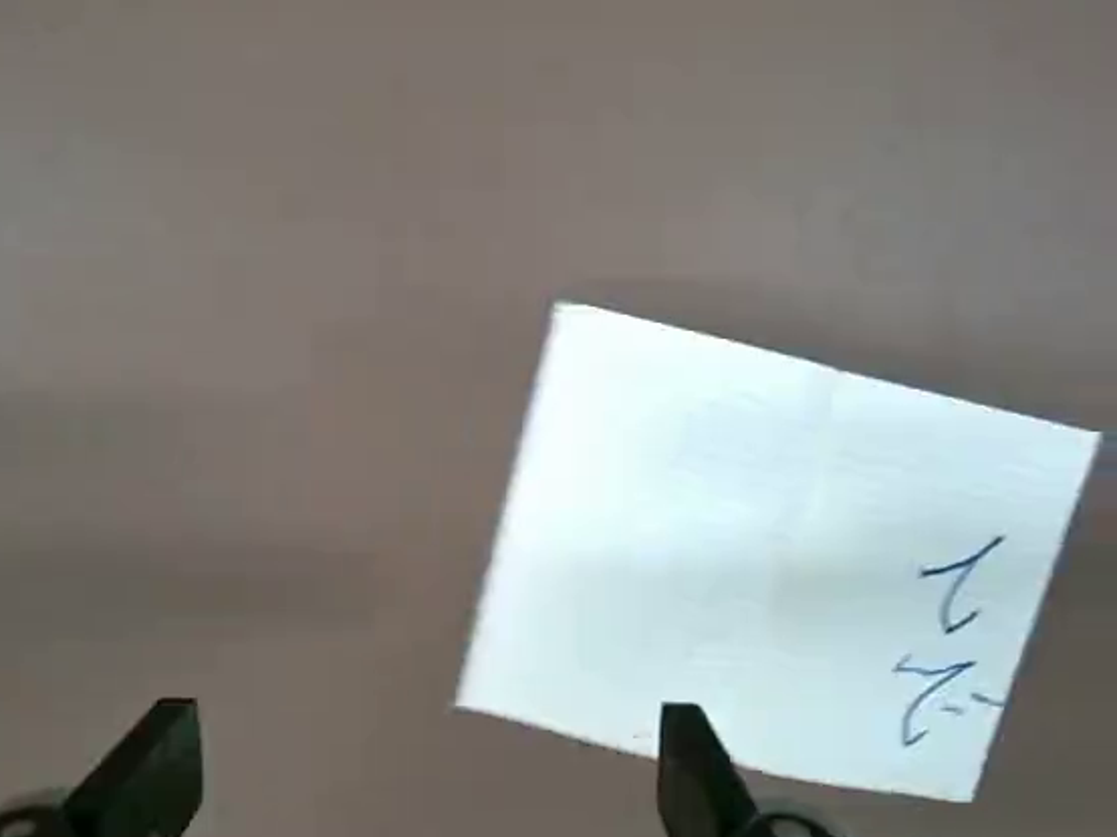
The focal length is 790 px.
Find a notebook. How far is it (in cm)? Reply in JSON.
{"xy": [777, 537], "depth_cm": 38.4}
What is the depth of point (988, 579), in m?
0.392
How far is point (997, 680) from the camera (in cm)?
40.2
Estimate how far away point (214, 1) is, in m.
0.339
